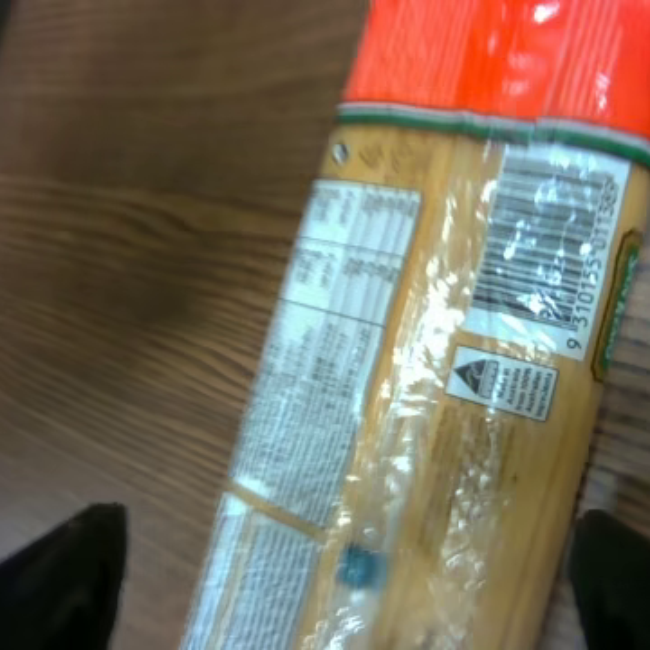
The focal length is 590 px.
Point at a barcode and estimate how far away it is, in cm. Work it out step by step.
Pixel: (557, 190)
Endpoints: (527, 334), (568, 149)
Size in pixels = sqrt((568 - 527)**2 + (334 - 149)**2) = 189 px
Real size ~ 4.1 cm
Distance = focal length * real size / size in pixels = 590 * 4.1 / 189 = 12.8 cm
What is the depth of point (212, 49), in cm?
23.2
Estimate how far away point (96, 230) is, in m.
0.243
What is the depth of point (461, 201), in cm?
13.4
